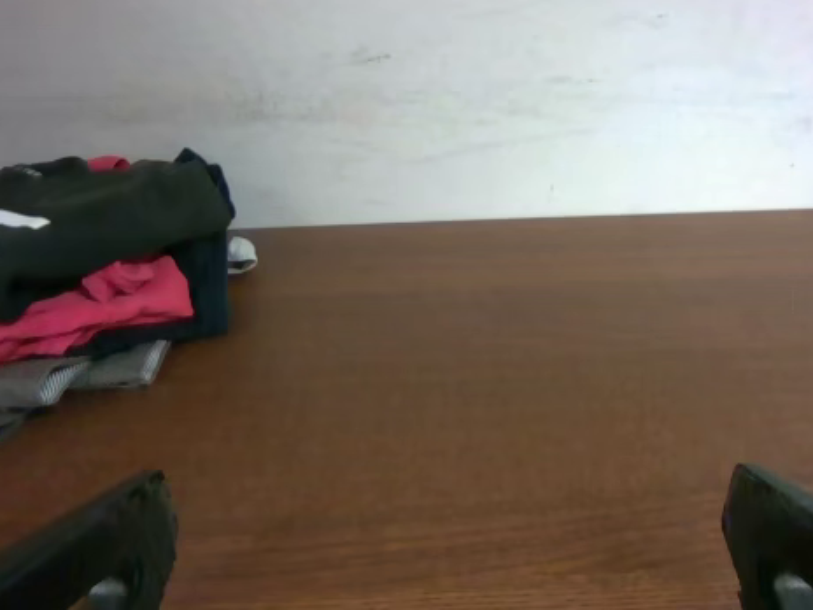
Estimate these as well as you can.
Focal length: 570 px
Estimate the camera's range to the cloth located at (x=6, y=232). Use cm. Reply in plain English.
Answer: Seen from the camera, the cloth located at (x=6, y=232) lies at a depth of 34.2 cm.
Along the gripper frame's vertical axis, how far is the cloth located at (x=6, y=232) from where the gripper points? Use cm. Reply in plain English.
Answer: The up/down offset of the cloth located at (x=6, y=232) from the tool axis, in the end effector's frame, is 4.3 cm down.
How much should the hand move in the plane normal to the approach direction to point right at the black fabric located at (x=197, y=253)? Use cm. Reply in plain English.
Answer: To center the black fabric located at (x=197, y=253) on the tool axis, the gripper moves 20.3 cm left and 9.4 cm down.
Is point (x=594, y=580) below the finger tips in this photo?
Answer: Yes.
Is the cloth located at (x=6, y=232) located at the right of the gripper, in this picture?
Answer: No.
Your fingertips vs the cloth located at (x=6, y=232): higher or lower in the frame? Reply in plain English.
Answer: The fingertips are lower in the frame.
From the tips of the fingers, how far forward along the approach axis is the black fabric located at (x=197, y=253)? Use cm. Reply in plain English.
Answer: The remaining forward travel before the fingers are even with the black fabric located at (x=197, y=253) is 34.4 cm.
